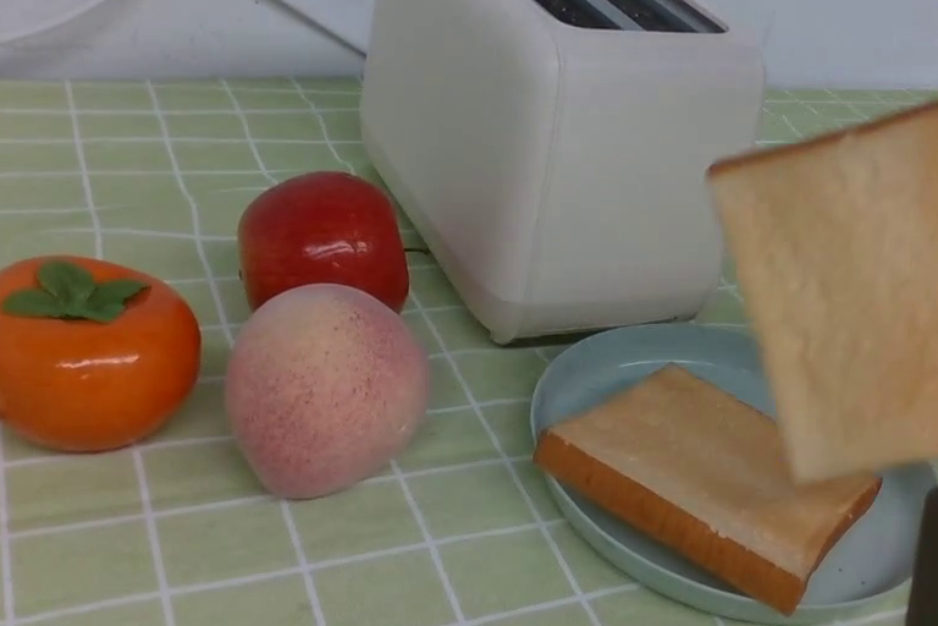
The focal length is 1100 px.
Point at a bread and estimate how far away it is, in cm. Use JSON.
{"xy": [666, 452], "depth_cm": 45.5}
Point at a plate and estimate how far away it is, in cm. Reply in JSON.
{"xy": [867, 566], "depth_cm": 46.3}
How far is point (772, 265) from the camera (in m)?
0.391
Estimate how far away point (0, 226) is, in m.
0.563
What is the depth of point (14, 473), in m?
0.422
